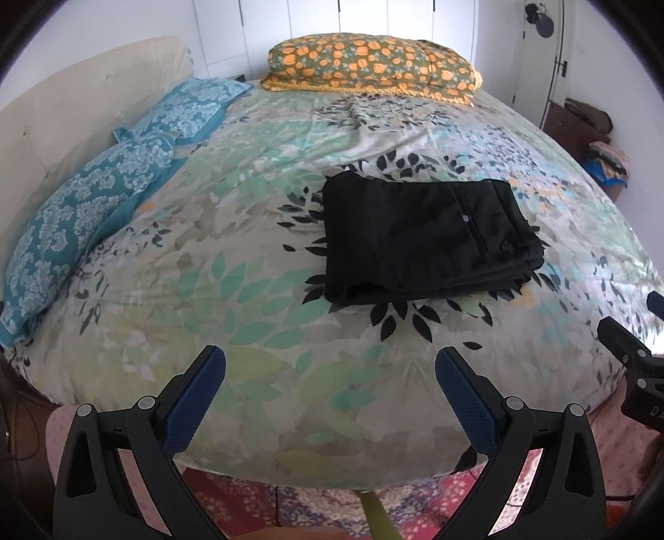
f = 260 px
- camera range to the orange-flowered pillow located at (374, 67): 29.6in
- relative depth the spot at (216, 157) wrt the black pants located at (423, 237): 10.9in
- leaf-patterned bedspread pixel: (257, 258)
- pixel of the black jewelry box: No black jewelry box in this image
